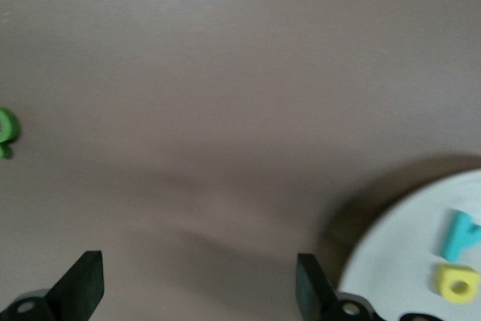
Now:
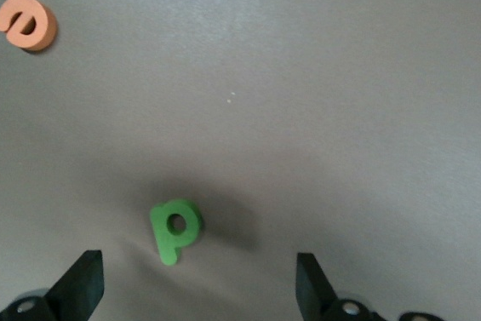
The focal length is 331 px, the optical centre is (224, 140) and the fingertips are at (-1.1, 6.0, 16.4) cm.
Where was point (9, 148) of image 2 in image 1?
out of view
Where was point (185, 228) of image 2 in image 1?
[1, 126]
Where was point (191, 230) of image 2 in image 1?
[6, 127]
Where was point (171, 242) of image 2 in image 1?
out of view
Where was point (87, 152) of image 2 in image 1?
out of view
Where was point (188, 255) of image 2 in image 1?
[19, 151]
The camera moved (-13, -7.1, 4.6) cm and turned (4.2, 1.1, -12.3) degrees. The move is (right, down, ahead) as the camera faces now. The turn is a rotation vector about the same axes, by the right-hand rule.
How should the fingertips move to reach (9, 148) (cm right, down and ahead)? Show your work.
In image 1: out of view, so can't triangulate
Estimated depth ≈ 17.9 cm
Right of the camera ≈ -11.8 cm
Down from the camera ≈ 0.4 cm
Offset = (right, down, depth) − fingertips = (-11.8, 0.4, 17.9) − (-1.1, 6.0, 16.4) = (-10.7, -5.6, 1.5) cm
Would the fingertips close on that exact spot? no
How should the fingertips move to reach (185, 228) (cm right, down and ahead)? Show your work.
In image 1: (1, 126)
Lens distortion: small
Without the rotation = (1, 126) rotated by (-4.2, -1.1, 12.3) degrees = (-1, 102)
Shift in x = -1 − 185 = -186 px
Pixels from centre = -1 − 224 = -225 px
Depth = (focal length × move right − pixels from centre × move ahead) ÷ shift = (331 × (-13) − (-225) × 4.6) ÷ (-186) = (-4303 − (-1035)) ÷ (-186) = -3268 ÷ (-186) = 17.6 cm
Right of the camera = (x − centre x) × depth ÷ focal length = (185 − 224) × 17.6 ÷ 331 = -2.1 cm
Down from the camera = (y − centre y) × depth ÷ focal length = (228 − 140) × 17.6 ÷ 331 = 4.7 cm
Offset = (right, down, depth) − fingertips = (-2.1, 4.7, 17.6) − (-1.1, 6.0, 16.4) = (-1.0, -1.3, 1.2) cm
Would the fingertips close on that exact spot? maybe
